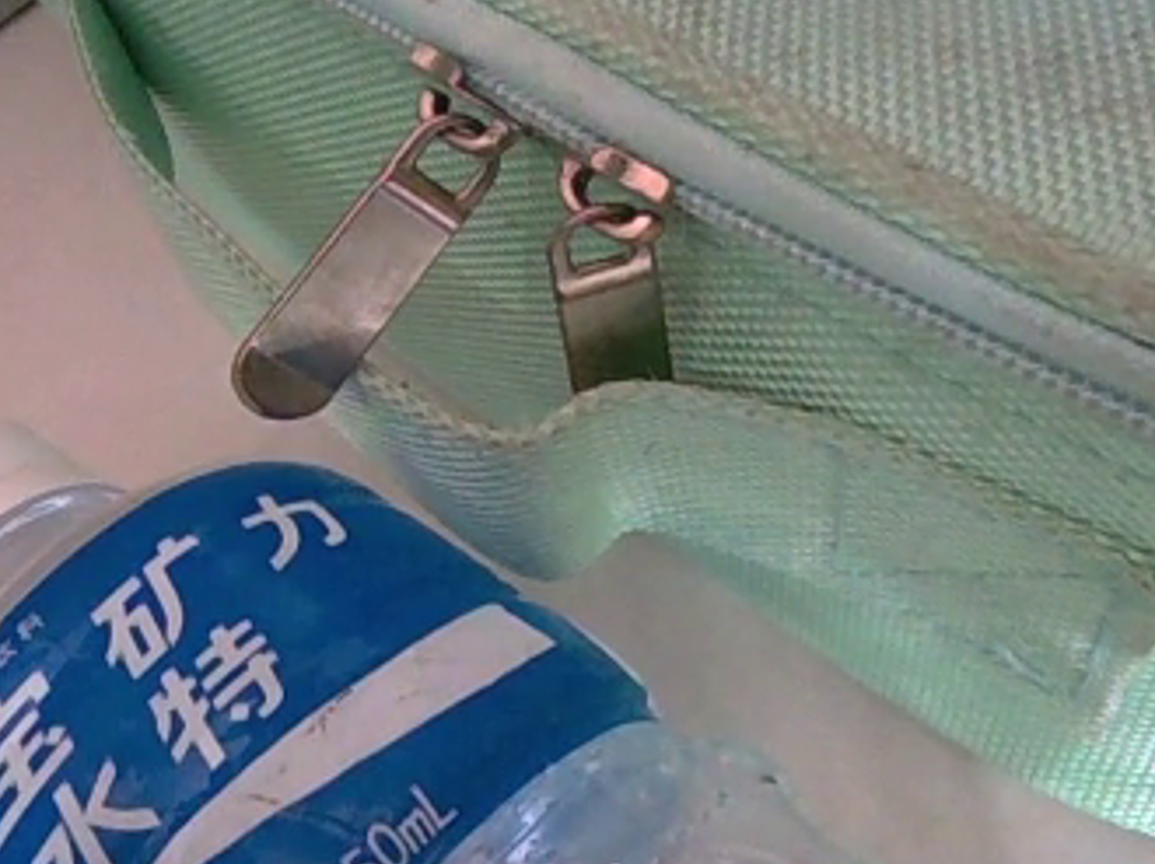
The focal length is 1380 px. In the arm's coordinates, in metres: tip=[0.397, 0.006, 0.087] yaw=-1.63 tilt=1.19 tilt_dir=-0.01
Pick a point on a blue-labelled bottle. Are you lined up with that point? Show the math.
Blue-labelled bottle: at (250, 792)
Spot straight below the gripper: (595, 829)
Offset right in the picture ≈ -0.025 m
Offset up in the picture ≈ 0.003 m
Picture right, in the arm's axes = (cos(yaw), sin(yaw)) = (cos(-1.63), sin(-1.63)) = (-0.059, -0.998)
Picture up, in the arm's axes = (-sin(yaw), cos(yaw)) = (0.998, -0.059)
Move = offset right × picture right + offset up × picture up = -0.025 × (-0.059, -0.998) + 0.003 × (0.998, -0.059) = (0.004, 0.025) m
Target = tip + move = (0.397, 0.006) + (0.004, 0.025) = (0.401, 0.031) m
Length of the move = √(0.004² + 0.025²) = 0.025 m
Lined up (within 0.02 m)? 0.025 ≥ 0.02, so no
